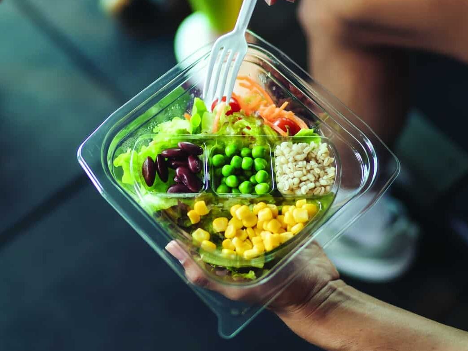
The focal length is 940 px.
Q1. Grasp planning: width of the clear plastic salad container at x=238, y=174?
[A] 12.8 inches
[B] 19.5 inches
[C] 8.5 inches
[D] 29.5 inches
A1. C

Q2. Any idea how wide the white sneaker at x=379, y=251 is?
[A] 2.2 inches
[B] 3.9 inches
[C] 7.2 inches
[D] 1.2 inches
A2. B

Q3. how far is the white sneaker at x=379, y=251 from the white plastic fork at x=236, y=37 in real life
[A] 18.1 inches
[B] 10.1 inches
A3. A

